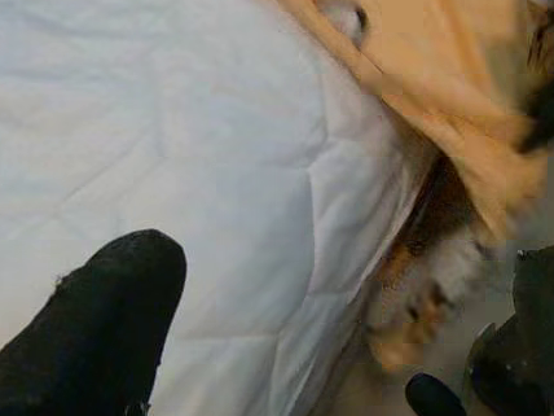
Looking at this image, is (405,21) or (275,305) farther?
(405,21)

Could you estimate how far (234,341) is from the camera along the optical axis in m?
0.309

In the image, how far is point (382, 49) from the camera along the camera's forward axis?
37.4 centimetres

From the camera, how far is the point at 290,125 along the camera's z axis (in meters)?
0.355

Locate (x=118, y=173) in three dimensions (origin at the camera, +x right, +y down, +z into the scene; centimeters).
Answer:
(-9.6, -2.1, 33.0)

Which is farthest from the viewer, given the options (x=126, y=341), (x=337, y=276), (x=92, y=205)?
(x=337, y=276)

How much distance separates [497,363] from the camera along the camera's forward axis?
1.641ft

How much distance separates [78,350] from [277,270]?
26.6cm

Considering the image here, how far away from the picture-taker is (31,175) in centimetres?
33.0

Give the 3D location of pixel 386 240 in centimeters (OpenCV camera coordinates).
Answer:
(8.3, 2.5, 39.5)

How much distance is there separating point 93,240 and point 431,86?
0.239 meters

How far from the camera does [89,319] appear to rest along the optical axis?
7.1cm

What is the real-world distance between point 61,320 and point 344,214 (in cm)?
30.0

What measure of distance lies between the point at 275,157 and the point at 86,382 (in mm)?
286

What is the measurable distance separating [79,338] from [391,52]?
34.8cm

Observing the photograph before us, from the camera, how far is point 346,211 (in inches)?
14.24

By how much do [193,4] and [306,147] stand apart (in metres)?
0.141

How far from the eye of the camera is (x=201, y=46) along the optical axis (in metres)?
0.375

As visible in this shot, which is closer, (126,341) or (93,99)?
(126,341)

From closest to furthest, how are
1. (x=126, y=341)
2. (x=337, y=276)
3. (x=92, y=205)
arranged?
(x=126, y=341) < (x=92, y=205) < (x=337, y=276)

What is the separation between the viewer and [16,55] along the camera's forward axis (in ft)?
1.240

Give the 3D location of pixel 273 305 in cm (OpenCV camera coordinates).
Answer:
(-0.1, 6.0, 32.6)

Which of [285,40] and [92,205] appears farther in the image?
[285,40]
